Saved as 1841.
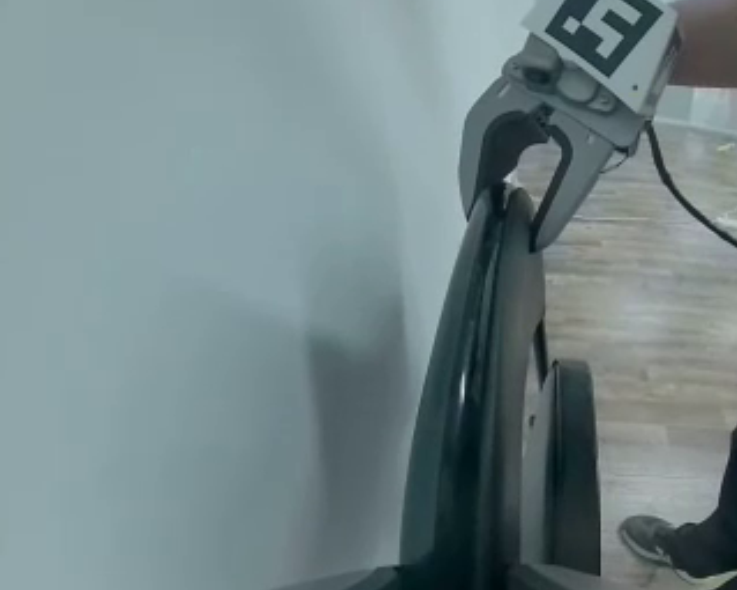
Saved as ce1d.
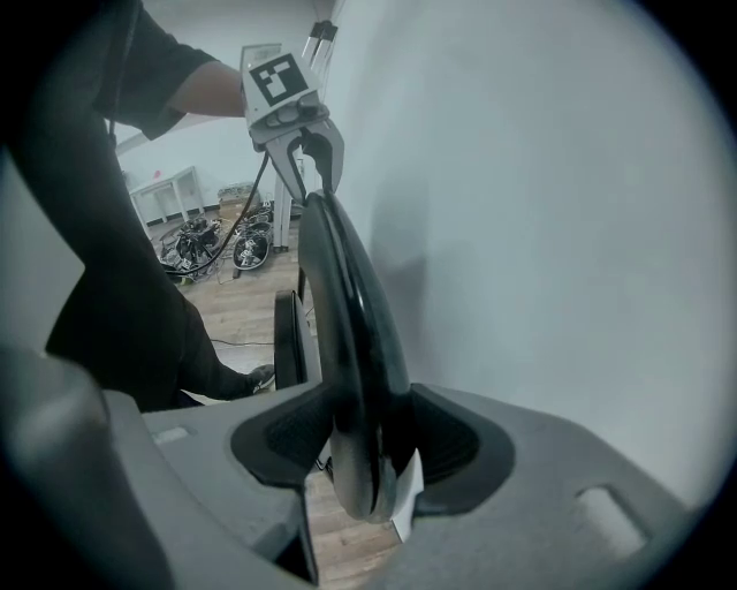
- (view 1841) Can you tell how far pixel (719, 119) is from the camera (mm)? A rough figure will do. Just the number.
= 3187
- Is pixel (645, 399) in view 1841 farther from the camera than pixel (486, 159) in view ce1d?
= Yep.
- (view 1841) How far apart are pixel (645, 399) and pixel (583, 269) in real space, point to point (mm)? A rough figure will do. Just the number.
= 825
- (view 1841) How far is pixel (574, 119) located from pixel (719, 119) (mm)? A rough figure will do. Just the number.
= 5724
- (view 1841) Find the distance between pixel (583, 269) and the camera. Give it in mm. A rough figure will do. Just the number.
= 1596
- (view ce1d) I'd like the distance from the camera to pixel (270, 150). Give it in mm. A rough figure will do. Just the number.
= 159
